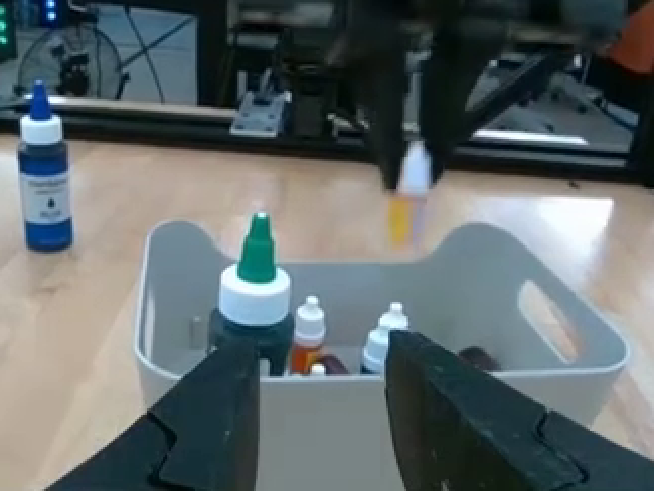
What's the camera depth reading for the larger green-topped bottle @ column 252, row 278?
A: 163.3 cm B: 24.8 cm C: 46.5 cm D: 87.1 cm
B
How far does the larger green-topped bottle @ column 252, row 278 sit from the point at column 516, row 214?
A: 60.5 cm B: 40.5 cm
B
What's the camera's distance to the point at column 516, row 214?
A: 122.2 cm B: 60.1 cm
B
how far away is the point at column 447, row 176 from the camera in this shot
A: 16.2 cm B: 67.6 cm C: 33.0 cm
B
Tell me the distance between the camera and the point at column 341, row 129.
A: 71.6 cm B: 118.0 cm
A
